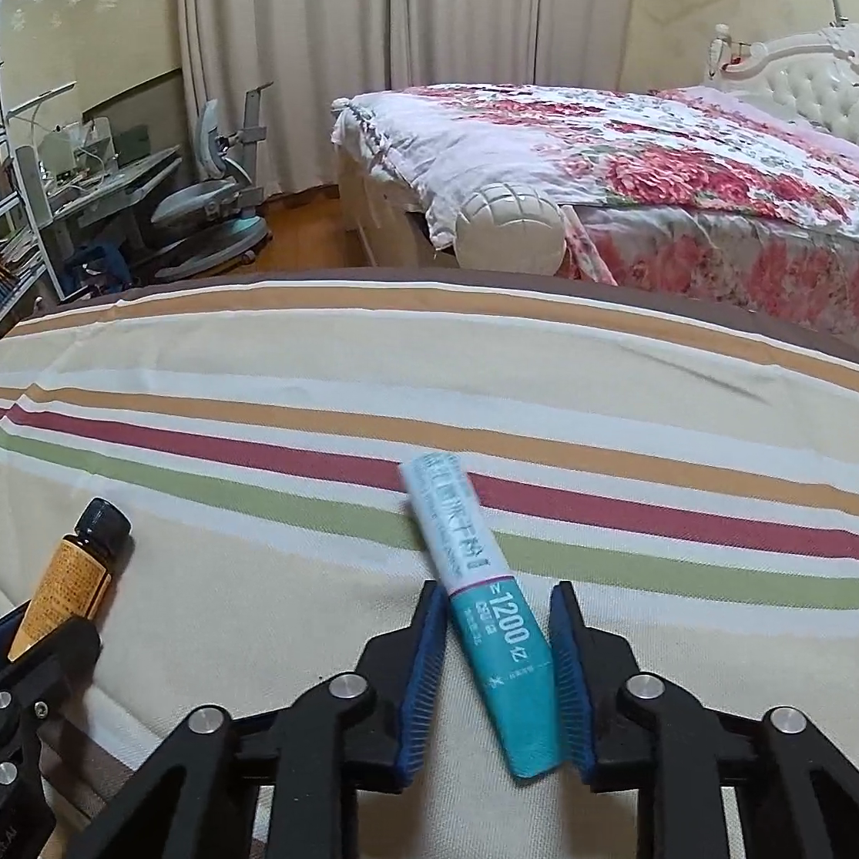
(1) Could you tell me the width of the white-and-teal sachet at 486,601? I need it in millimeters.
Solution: Around 19 mm, I'd say.
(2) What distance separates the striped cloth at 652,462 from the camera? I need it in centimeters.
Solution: Approximately 15.9 cm.
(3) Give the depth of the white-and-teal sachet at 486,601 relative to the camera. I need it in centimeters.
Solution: Roughly 11.6 cm from the viewpoint.
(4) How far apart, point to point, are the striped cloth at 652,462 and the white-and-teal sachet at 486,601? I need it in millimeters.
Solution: Somewhere around 79 mm.
